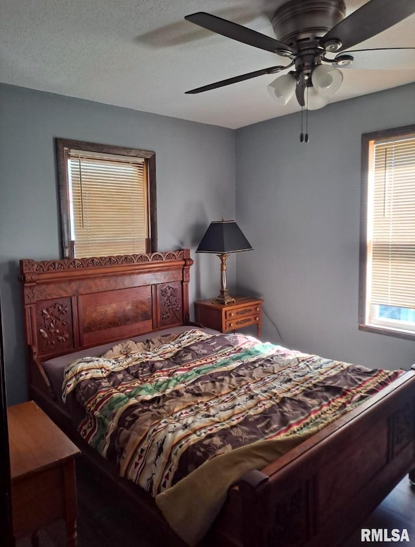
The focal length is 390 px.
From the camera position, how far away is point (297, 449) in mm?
1453

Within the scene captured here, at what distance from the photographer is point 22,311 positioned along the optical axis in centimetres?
275

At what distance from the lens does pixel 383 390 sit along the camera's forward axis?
74.7 inches

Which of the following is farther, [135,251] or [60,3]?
[135,251]

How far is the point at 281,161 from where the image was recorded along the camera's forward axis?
371 centimetres

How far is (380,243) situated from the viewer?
10.3 feet

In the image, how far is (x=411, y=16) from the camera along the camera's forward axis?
72.9 inches

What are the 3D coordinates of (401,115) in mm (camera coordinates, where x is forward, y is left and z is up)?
(2895, -1424, 1155)

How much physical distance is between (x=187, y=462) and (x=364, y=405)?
0.81 metres

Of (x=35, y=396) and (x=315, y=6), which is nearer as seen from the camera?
(x=315, y=6)

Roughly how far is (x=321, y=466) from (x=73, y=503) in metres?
1.02

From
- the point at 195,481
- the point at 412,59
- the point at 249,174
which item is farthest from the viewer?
the point at 249,174

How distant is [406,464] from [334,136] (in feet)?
8.08

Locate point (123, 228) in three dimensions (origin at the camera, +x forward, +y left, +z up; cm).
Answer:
(332, 71, 38)

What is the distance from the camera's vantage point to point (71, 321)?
295 cm

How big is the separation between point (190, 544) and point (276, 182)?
3.07 m

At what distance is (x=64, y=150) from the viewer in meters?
2.92

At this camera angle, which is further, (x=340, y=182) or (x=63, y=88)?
(x=340, y=182)

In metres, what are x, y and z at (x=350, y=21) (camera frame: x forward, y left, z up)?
(1.39, -0.50, 0.89)

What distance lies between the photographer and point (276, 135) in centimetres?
372

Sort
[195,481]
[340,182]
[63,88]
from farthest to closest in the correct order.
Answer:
[340,182] > [63,88] > [195,481]

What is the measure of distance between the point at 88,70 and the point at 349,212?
2197mm

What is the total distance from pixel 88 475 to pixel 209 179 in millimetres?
2739
